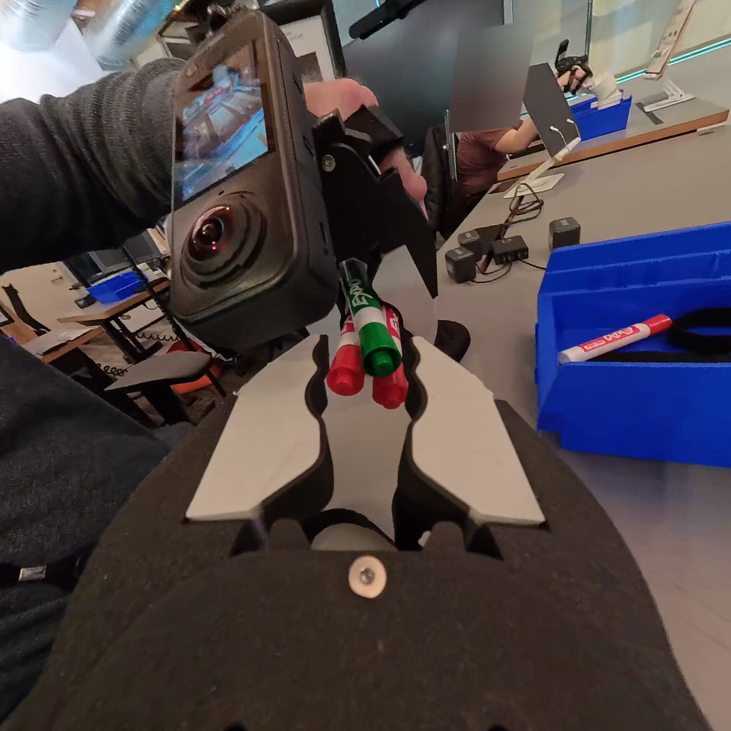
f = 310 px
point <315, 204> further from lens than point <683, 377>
no

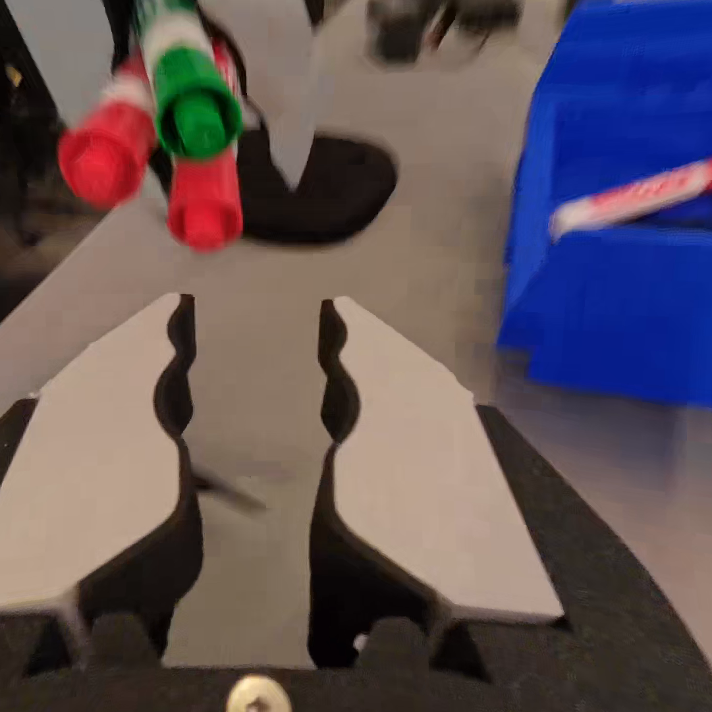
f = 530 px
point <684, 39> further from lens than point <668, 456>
yes

